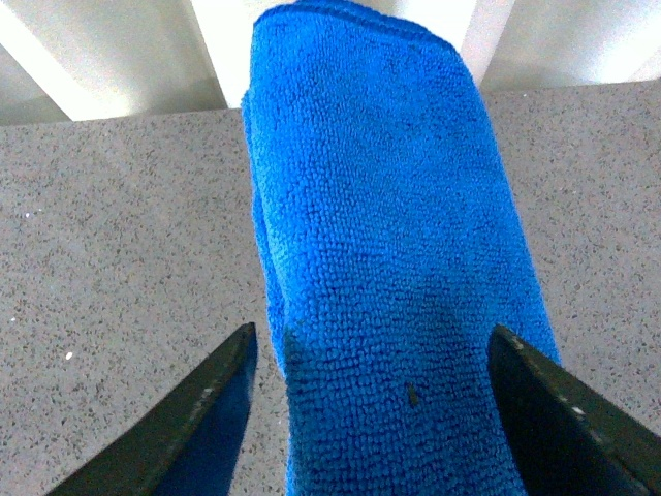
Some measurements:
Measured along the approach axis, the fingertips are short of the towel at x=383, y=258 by 2.0 centimetres.
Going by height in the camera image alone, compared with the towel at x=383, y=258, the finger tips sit lower.
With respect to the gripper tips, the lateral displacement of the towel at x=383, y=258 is 0.6 centimetres to the right.
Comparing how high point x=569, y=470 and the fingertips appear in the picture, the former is lower.
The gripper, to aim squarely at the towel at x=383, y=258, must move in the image up.
